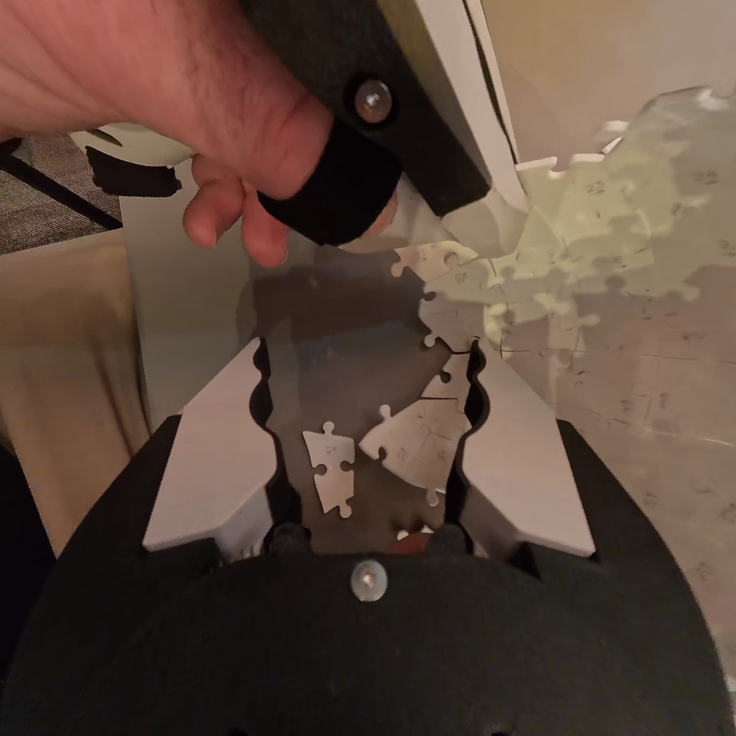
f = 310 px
Give me the range from the camera to pixel (x=489, y=21).
165 mm
Which of these two is further from the camera: pixel (x=28, y=283), pixel (x=723, y=249)?
Pixel (x=28, y=283)
Find the depth of pixel (x=355, y=170).
68 mm
does pixel (x=55, y=398) exceed 90 mm in distance from the camera
Yes or no?
Yes
